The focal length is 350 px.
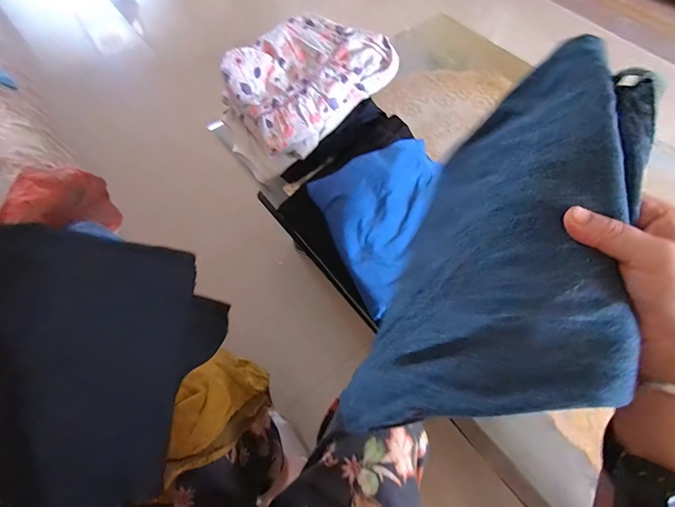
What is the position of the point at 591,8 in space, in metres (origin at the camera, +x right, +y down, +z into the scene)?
(1.477, -1.428, 2.068)

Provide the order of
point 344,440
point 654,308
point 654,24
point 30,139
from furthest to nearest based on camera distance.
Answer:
1. point 654,24
2. point 30,139
3. point 344,440
4. point 654,308

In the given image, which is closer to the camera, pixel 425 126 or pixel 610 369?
pixel 610 369

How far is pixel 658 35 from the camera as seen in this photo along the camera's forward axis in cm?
190.4

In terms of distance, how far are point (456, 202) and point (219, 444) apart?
474 mm

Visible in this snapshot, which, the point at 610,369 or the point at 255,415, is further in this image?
the point at 255,415

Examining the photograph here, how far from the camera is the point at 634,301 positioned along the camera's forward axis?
0.763 ft

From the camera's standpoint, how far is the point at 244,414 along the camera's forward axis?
57.4 cm

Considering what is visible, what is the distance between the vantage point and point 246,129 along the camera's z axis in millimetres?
691

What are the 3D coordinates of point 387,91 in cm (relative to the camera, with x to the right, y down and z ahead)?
(12.6, -40.6, 88.2)

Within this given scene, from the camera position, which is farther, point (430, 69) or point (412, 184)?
point (430, 69)

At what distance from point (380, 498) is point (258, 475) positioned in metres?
0.249

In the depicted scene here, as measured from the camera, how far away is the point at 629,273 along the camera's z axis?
0.757 feet

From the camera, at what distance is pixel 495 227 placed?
0.294m

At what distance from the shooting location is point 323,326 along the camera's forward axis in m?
1.148

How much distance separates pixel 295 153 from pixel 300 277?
601 mm

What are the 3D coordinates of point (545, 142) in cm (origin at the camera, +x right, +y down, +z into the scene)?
(16.5, -8.8, 28.1)

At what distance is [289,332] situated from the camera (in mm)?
1160

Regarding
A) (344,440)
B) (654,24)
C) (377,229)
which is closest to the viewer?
(344,440)

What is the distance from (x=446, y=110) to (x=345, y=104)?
0.299m

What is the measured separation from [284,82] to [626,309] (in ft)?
2.045

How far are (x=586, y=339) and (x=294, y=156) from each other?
56.7 cm

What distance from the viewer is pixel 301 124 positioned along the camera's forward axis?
0.638m
